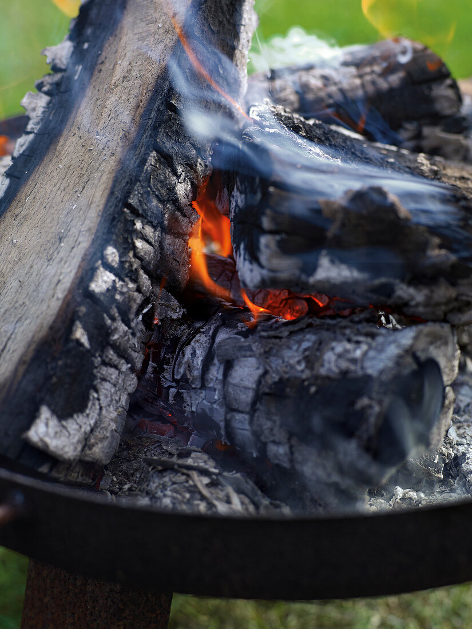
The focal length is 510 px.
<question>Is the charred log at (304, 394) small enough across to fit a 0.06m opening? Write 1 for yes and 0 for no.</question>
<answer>0</answer>
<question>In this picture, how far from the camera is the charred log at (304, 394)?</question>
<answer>0.314m</answer>
